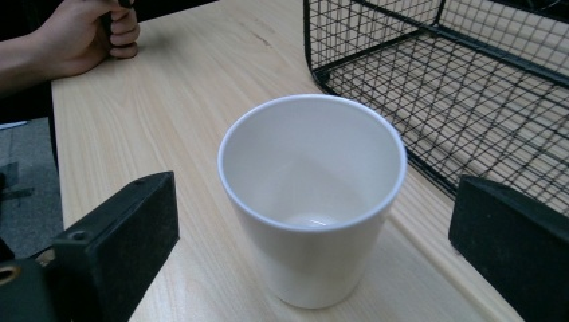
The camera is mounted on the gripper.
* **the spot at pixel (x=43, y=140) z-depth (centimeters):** 131
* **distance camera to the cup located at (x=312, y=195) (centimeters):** 18
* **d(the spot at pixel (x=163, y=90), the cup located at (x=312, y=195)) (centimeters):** 24
